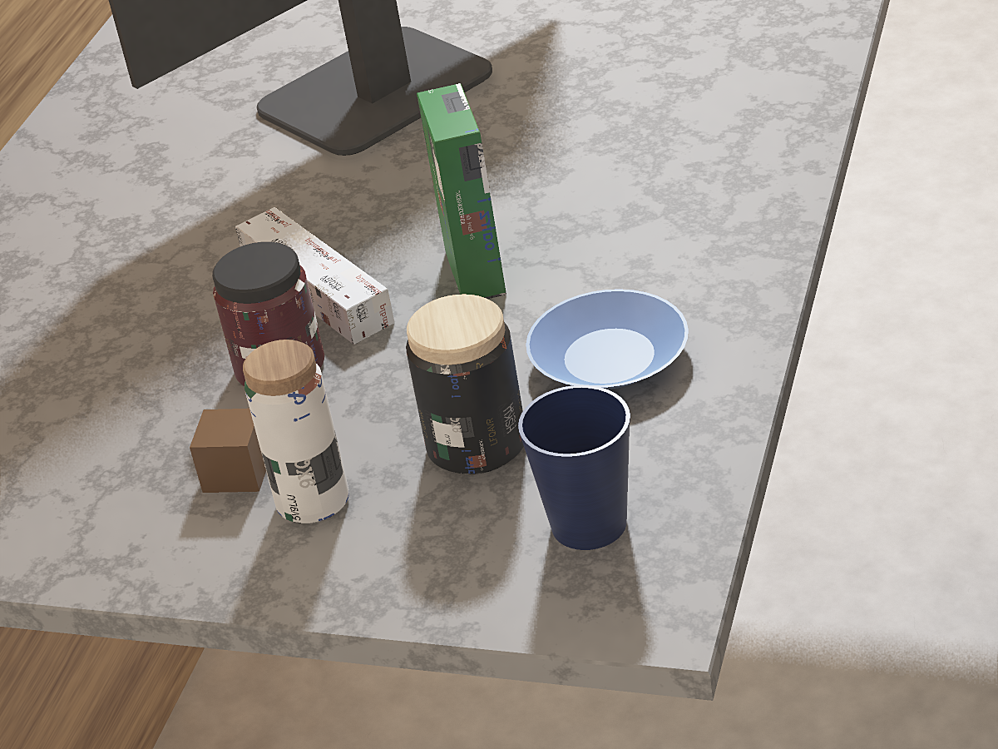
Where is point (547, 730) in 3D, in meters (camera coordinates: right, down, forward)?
(0.062, 0.451, 2.651)

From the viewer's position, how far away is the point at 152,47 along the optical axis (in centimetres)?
203.4

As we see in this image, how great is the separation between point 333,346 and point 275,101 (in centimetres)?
45.4

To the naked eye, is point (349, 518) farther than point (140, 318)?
No

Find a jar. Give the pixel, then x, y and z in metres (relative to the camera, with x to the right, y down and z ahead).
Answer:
(264, 301), at (-0.202, -0.062, 1.797)

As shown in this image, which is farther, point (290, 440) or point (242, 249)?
point (242, 249)

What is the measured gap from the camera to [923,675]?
8.659ft

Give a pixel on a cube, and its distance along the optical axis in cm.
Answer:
(227, 452), 172.7 cm

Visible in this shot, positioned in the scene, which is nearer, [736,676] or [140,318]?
[140,318]

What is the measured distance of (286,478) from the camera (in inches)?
65.91

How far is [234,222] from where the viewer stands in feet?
6.858

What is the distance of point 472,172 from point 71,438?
0.424 metres

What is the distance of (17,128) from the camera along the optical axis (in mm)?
2301

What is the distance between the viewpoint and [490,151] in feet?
6.992

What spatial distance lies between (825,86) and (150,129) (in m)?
0.722

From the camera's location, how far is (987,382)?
10.099ft

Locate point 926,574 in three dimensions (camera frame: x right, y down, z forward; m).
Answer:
(0.569, 0.266, 2.780)

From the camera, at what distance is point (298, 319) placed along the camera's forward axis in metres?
1.820

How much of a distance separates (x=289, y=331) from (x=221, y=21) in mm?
419
